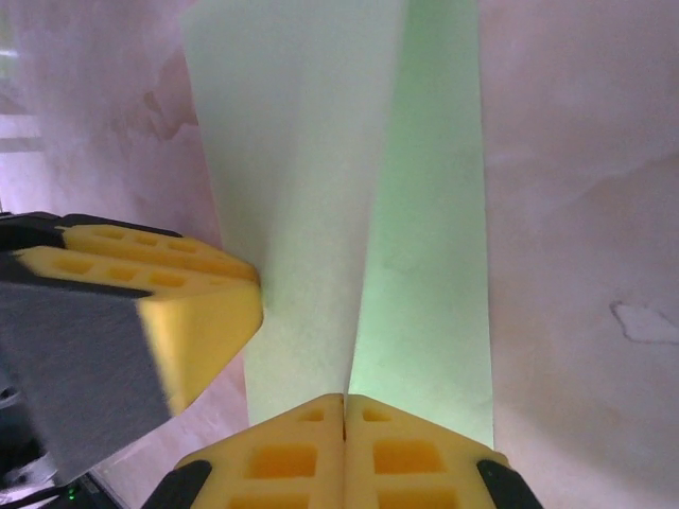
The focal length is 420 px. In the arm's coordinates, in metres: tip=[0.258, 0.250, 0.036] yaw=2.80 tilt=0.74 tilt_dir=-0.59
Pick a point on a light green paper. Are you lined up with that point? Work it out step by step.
Light green paper: at (422, 345)
Going straight down, the gripper lands at: (406, 369)
Gap right in the image: about 0.004 m
Gap up in the image: about 0.009 m
Image right, in the arm's axes = (cos(yaw), sin(yaw)) = (cos(2.80), sin(2.80)) = (-0.942, 0.335)
Image up, in the arm's axes = (-sin(yaw), cos(yaw)) = (-0.335, -0.942)
Move = gap right * image right + gap up * image up = 0.004 * (-0.942, 0.335) + 0.009 * (-0.335, -0.942) = (-0.007, -0.007) m
New position = tip + move = (0.258, 0.250) + (-0.007, -0.007) = (0.251, 0.243) m
Length of the move = sqrt((-0.007)^2 + (-0.007)^2) = 0.010 m
Lined up (within 0.02 m)? 0.010 < 0.02, so yes
